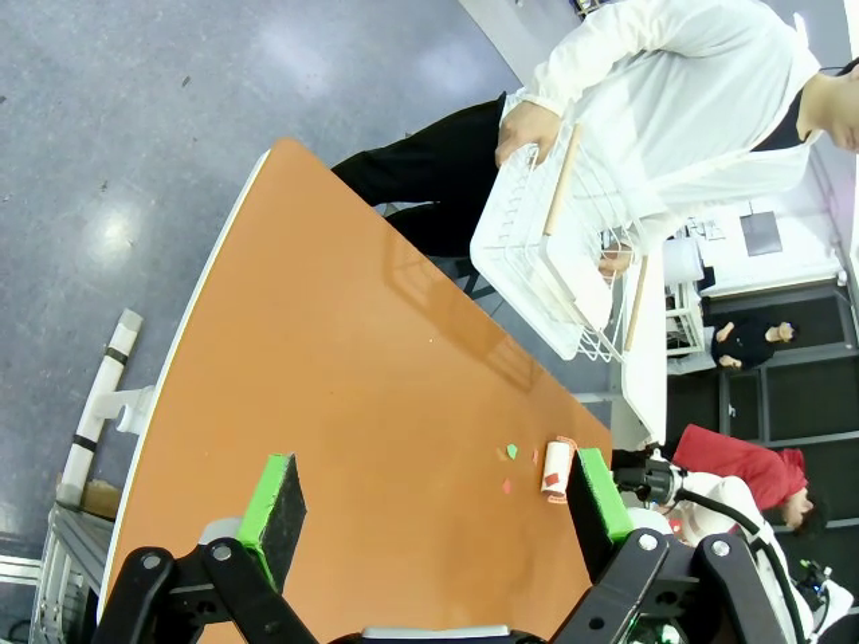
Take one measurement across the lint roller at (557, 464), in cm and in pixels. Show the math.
Physical size ≈ 13.6 cm
Endpoints: (550, 502), (563, 437)
Size in the image = √((563 - 550)² + (502 - 437)²) = 66 px
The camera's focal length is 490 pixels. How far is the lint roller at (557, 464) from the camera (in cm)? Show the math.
Depth = focal length × physical size / size in the image = 490 × 13.6 / 66 = 101.0 cm
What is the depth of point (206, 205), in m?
1.166
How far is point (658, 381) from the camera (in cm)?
190.1
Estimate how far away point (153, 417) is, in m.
0.370
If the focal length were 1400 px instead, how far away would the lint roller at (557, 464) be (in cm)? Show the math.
Depth = focal length × physical size / size in the image = 1400 × 13.6 / 66 = 288.5 cm
